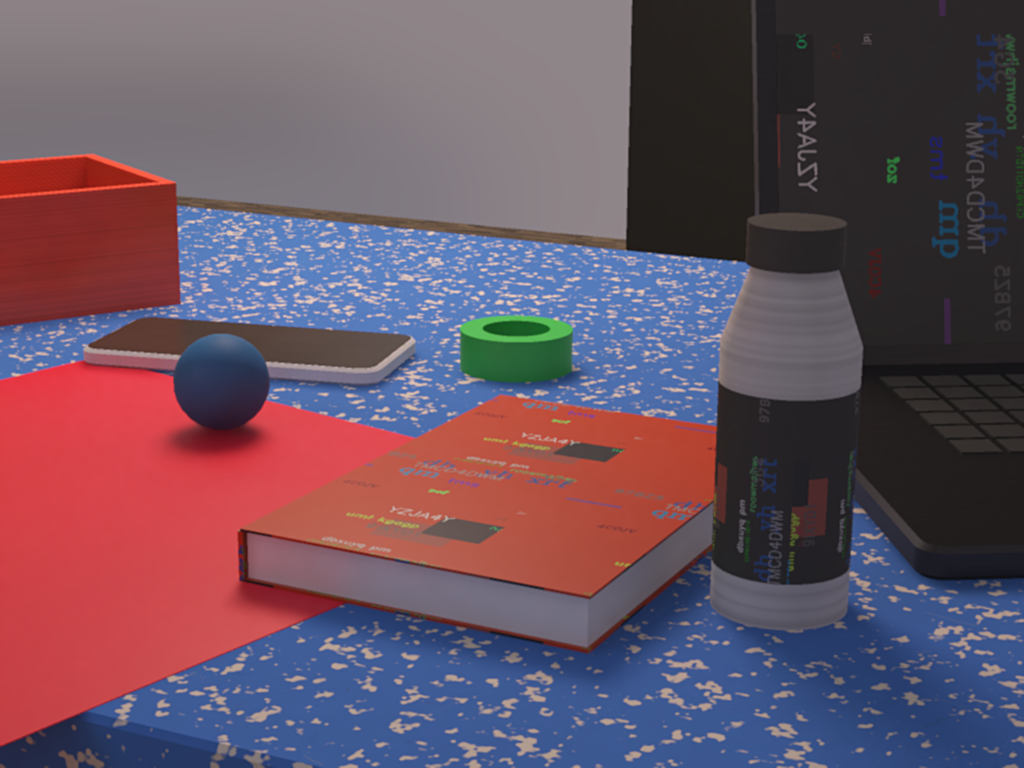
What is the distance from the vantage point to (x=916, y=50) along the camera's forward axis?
857mm

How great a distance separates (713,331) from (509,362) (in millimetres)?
146

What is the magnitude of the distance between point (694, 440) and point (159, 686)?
25.1 centimetres

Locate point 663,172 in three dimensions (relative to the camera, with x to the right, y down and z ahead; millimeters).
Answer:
(184, -257, 2308)

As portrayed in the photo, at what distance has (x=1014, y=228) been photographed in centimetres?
86.1

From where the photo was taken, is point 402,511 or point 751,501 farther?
point 402,511

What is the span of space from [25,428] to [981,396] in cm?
40.1

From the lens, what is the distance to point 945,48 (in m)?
0.858

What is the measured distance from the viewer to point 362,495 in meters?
0.651

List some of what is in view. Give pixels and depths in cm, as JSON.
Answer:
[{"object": "phone", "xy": [274, 342], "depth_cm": 90.0}, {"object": "ball", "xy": [221, 381], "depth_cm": 76.7}]

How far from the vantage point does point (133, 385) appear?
855mm

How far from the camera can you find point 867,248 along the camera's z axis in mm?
855

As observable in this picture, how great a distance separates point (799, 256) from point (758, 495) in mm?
74

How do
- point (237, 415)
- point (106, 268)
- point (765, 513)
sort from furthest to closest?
point (106, 268)
point (237, 415)
point (765, 513)

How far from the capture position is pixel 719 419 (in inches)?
23.18

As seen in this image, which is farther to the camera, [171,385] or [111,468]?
[171,385]

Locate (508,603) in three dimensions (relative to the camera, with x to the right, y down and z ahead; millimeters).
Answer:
(-1, 67, 580)

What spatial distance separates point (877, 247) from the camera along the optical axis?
0.855 meters
